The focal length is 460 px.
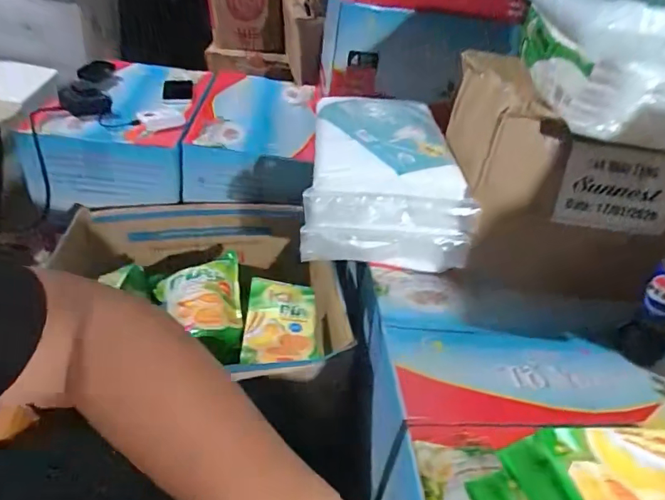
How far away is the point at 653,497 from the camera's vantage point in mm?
310

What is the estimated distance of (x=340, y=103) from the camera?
2.612ft

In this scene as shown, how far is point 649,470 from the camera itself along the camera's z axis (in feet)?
1.065

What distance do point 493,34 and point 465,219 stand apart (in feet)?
2.373

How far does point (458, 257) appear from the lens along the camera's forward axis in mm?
652

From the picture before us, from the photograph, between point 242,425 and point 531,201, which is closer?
point 242,425

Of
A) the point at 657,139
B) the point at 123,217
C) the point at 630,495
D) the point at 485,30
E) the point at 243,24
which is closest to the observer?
the point at 630,495

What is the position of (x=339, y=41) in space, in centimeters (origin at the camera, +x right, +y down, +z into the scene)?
(1.9, -56.5, 125.3)

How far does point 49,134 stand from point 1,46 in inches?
55.11

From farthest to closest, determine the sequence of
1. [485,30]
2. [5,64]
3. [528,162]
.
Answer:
[5,64] > [485,30] > [528,162]

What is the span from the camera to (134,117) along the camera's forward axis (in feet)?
2.903

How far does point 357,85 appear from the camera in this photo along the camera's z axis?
46.79 inches

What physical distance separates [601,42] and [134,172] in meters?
0.779

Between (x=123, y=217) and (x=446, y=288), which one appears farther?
(x=123, y=217)

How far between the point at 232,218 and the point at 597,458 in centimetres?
71.7

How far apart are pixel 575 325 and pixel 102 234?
80.1cm

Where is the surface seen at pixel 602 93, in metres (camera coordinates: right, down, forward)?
(0.294, -0.170, 0.506)

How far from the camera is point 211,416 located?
0.903 ft

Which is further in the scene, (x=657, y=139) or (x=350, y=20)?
(x=350, y=20)

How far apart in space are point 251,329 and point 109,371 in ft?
1.319

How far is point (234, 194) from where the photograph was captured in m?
0.925

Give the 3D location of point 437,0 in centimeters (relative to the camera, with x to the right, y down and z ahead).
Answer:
(24.1, -57.3, 106.5)

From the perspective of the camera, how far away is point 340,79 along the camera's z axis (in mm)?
1208
